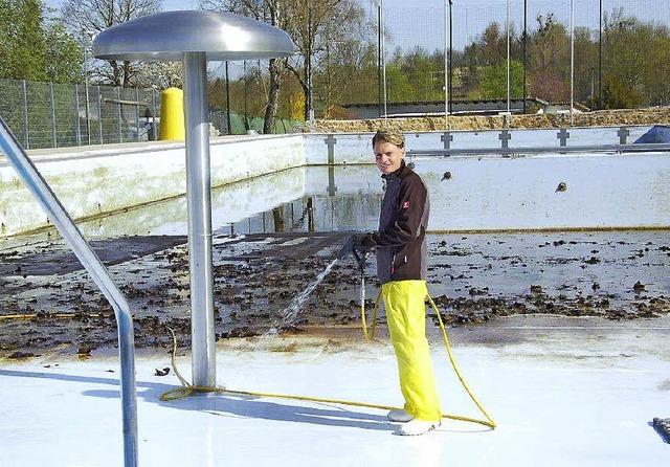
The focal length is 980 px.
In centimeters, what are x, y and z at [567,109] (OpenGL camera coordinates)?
(1422, 757, -6000)

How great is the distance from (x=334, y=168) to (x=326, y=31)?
2014 cm

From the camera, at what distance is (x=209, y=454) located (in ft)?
14.6

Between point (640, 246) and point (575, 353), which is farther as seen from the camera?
point (640, 246)

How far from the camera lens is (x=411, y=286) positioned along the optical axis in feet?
15.1

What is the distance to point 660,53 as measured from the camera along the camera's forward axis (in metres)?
62.6

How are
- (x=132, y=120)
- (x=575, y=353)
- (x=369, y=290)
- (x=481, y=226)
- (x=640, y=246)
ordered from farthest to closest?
(x=132, y=120) > (x=481, y=226) > (x=640, y=246) > (x=369, y=290) > (x=575, y=353)

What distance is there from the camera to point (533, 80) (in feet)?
238

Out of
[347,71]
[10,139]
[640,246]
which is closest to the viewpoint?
[10,139]

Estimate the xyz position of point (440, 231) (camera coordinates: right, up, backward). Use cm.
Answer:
(169, 3, -1576)

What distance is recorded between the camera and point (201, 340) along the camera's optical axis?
5.36 meters

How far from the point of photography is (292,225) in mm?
17750

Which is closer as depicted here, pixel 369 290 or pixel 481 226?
pixel 369 290

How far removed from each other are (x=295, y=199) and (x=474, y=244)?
1001 centimetres

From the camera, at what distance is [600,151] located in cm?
1836

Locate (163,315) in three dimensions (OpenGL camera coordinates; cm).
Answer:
(-147, -71, -845)

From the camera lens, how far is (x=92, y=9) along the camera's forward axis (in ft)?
164

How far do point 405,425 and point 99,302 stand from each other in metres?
5.14

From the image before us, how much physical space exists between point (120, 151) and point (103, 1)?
3088cm

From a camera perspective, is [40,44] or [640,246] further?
[40,44]

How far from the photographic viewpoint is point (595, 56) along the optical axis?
212 ft

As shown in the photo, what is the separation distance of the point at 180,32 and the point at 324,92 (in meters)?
57.4

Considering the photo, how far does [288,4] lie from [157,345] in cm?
4656
